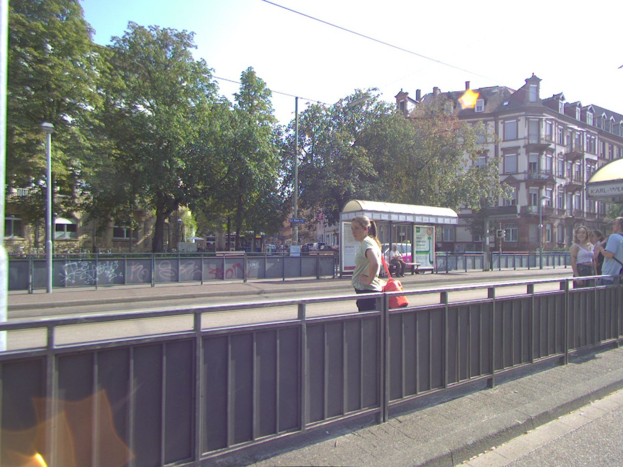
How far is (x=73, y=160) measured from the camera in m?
17.0

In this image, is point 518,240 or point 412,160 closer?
point 412,160

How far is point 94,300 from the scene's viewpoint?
8693 mm

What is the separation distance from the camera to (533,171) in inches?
1666

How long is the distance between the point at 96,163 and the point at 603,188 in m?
19.1

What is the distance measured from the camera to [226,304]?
9.01m

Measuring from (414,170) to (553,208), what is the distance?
2486cm

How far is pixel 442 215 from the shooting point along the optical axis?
52.2 feet

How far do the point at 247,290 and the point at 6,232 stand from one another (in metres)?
29.2

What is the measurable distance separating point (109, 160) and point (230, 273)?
10642mm

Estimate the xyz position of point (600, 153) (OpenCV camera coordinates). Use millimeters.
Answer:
(38388, -10264, 50726)

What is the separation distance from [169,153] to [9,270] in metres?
10.9

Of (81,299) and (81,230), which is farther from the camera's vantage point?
(81,230)

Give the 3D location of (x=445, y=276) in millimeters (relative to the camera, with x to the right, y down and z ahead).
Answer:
(5326, 1669, 15225)

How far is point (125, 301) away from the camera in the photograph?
29.1 ft

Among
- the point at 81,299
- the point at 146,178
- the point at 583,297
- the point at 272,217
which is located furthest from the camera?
the point at 272,217

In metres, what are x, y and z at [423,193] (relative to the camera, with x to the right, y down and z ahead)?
(8.51, -2.95, 29.05)

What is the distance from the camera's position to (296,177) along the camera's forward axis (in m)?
28.0

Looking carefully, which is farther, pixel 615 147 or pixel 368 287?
pixel 615 147

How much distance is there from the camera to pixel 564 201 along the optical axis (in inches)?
1789

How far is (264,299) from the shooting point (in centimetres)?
971

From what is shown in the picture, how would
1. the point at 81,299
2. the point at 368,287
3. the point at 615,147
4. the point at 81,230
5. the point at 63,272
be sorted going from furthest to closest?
1. the point at 615,147
2. the point at 81,230
3. the point at 63,272
4. the point at 81,299
5. the point at 368,287

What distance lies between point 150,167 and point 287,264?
10.1 m
